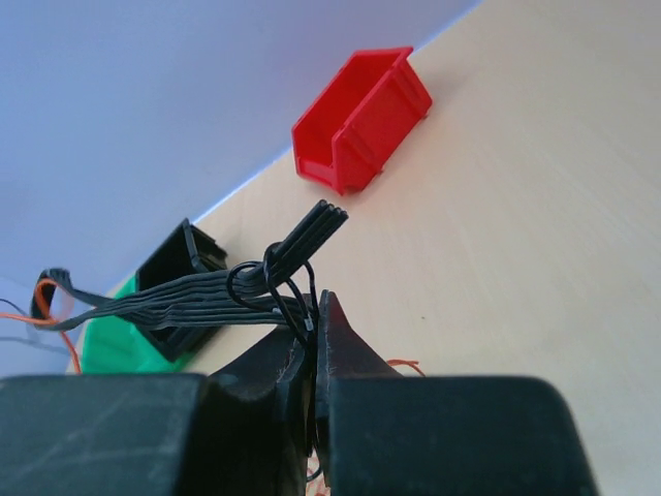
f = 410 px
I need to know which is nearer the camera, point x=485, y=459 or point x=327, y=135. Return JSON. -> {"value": "point x=485, y=459"}
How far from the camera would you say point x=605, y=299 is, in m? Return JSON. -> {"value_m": 0.268}
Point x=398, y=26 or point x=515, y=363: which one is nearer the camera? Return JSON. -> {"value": "point x=515, y=363"}
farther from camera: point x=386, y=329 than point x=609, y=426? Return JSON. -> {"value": true}
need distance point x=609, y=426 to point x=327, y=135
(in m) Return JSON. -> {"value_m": 0.455}
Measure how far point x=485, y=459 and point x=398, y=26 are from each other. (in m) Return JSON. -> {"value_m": 0.667}
